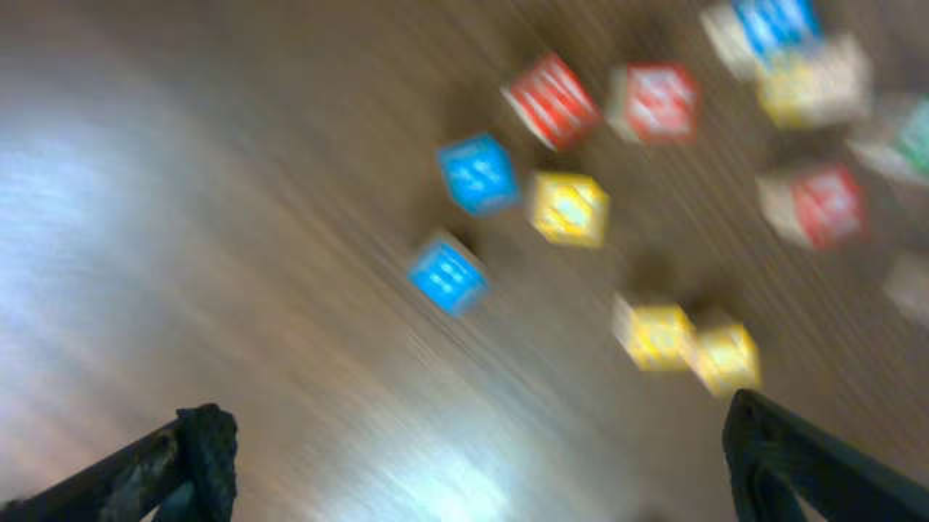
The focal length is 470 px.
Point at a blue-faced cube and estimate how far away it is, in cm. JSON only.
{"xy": [475, 164], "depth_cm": 24.8}
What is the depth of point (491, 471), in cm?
34.5
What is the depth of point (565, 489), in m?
0.350
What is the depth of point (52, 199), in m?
0.282
